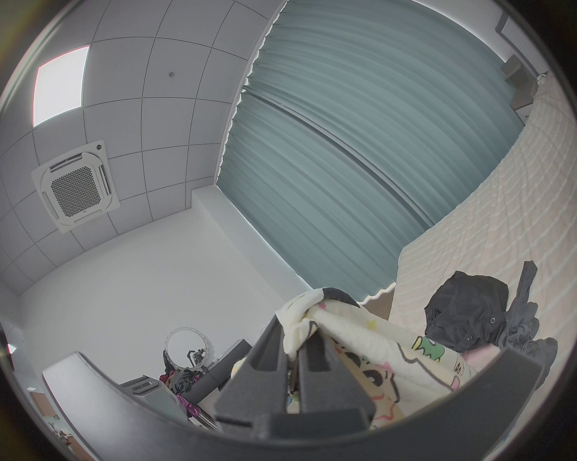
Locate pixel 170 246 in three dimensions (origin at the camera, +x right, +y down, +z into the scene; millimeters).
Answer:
(-1697, 237, 1909)

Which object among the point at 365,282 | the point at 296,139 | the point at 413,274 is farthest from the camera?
the point at 365,282

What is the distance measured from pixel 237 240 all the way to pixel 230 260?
34.7cm

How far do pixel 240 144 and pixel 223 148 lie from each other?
16.69 inches

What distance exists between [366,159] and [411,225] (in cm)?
68.7

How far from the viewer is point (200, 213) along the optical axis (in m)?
2.330

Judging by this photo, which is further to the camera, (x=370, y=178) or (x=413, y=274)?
(x=370, y=178)

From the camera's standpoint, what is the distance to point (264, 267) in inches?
80.09

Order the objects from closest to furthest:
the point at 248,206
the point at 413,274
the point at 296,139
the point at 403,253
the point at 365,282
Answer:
the point at 413,274 → the point at 403,253 → the point at 296,139 → the point at 365,282 → the point at 248,206

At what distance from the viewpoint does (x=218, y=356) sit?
1.346 m

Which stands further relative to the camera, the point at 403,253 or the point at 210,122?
the point at 210,122

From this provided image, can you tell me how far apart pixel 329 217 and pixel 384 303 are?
110.0cm

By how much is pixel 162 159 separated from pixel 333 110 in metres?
2.014

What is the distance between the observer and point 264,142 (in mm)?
1683

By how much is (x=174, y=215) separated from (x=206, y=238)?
2.416ft

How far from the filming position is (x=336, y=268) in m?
1.771

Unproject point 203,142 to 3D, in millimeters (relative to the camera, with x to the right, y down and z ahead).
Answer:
(-1171, -1228, 1814)

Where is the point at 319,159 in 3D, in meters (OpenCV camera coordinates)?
(0.298, -0.681, 1.397)

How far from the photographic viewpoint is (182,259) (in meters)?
1.884

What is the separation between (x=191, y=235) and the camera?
217.5cm

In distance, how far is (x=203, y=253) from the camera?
2.083m

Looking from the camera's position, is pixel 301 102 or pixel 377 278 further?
pixel 377 278

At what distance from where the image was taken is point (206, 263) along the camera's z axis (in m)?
2.008
